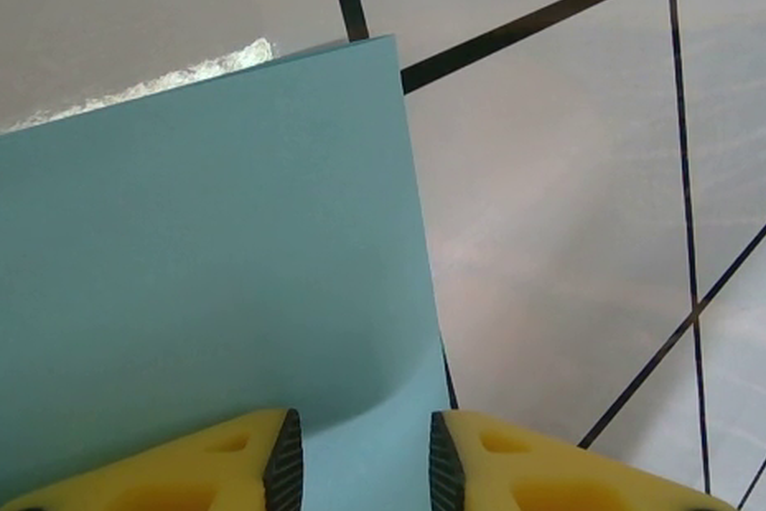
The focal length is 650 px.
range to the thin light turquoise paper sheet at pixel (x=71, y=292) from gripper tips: 2 inches.
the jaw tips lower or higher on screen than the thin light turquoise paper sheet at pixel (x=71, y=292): Lower.
